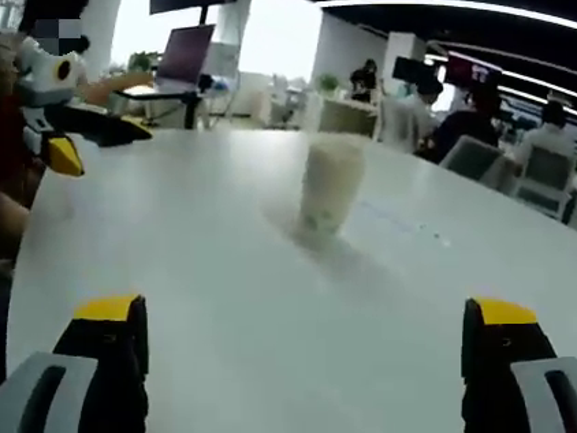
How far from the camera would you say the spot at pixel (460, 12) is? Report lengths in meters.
3.444

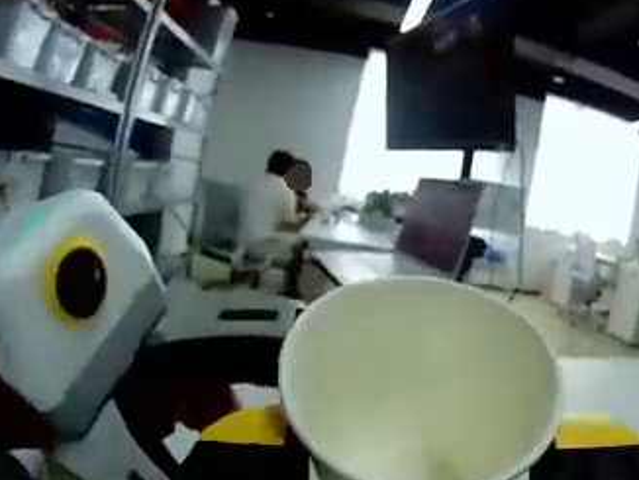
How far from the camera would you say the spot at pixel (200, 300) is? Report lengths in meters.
0.185

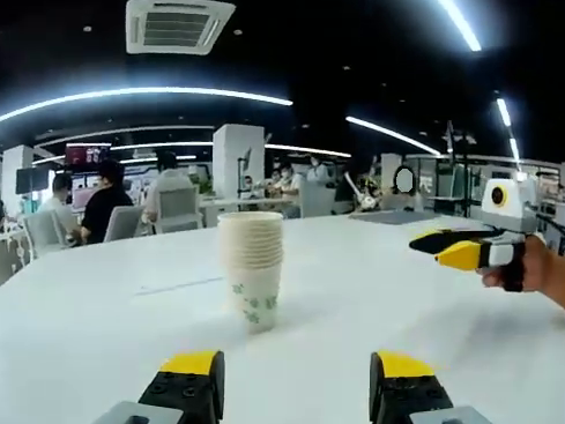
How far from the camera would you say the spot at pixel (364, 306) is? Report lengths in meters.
0.313

